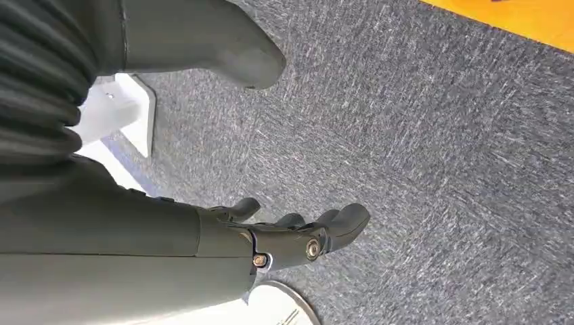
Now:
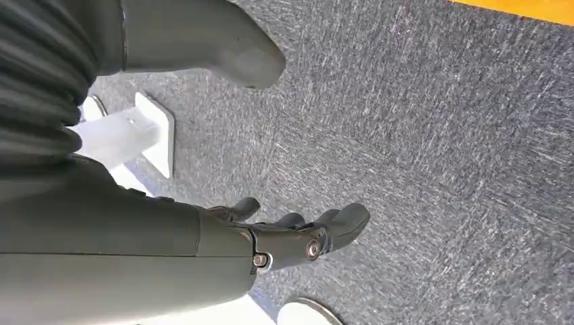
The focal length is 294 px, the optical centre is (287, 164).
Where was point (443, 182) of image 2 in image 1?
[411, 177]
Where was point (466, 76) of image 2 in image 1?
[440, 79]
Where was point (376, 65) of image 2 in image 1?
[357, 60]
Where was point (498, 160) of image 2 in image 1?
[462, 160]
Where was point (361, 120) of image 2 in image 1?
[339, 113]
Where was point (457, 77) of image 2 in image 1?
[432, 79]
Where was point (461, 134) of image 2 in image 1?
[431, 133]
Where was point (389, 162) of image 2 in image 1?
[363, 155]
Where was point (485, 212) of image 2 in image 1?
[446, 208]
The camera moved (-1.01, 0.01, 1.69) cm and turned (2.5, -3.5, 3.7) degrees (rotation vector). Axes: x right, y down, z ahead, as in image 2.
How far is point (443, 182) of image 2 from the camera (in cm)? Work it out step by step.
In image 1: (411, 177)
Lens distortion: small
Corrected for the turn = (411, 177) rotated by (-2.5, 3.5, -3.7) degrees = (434, 182)
Parallax in x = 434 - 443 = -9 px, too small to triangulate
Depth by eye ≈ 58.1 cm
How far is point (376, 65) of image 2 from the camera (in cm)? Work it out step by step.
In image 1: (357, 60)
Lens distortion: small
Corrected for the turn = (357, 60) rotated by (-2.5, 3.5, -3.7) degrees = (369, 68)
Parallax in x = 369 - 376 = -7 px, too small to triangulate
Depth by eye ≈ 59.7 cm
